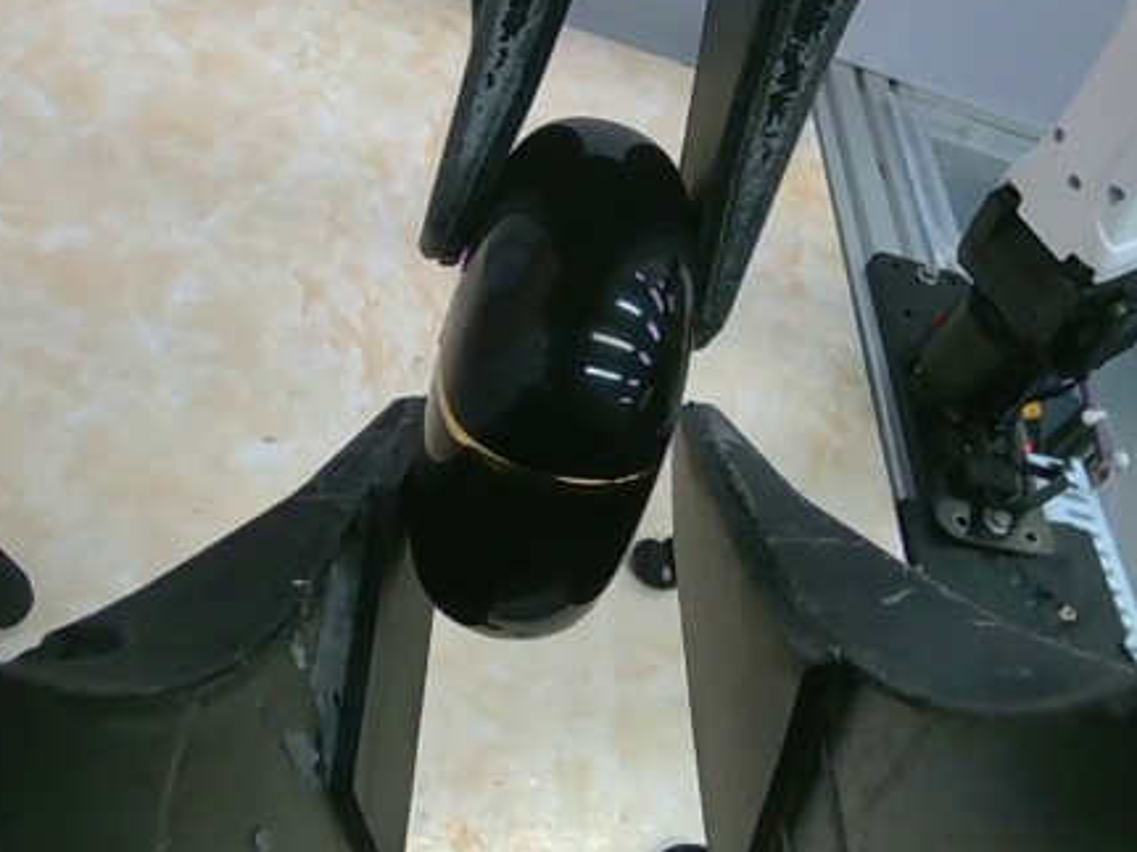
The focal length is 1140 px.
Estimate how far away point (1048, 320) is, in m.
0.527
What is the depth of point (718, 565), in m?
0.097
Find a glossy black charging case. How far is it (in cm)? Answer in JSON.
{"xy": [560, 378], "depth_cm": 10.4}
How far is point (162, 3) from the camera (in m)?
0.631
